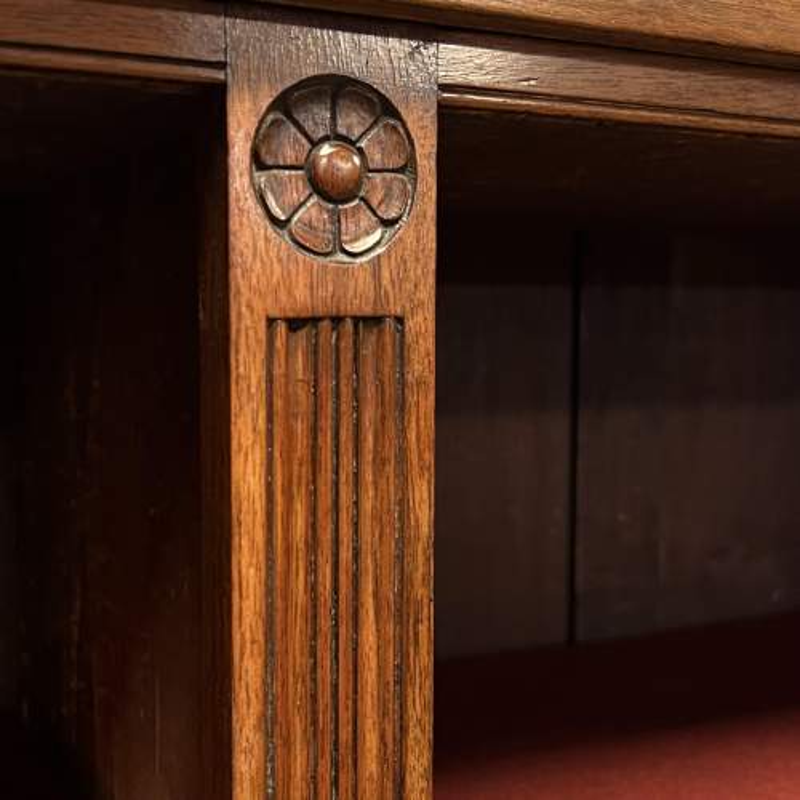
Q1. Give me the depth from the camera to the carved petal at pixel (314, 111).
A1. Roughly 47.5 centimetres.

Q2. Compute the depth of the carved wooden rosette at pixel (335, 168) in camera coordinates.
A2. Maybe 47.7 centimetres.

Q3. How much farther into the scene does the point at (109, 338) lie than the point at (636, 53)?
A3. by 8.2 centimetres

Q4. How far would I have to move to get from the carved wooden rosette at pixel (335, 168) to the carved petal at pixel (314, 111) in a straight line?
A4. roughly 1.6 centimetres

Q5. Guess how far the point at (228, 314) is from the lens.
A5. Around 46.9 centimetres.

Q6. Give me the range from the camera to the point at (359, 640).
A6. 49.3 centimetres or so.

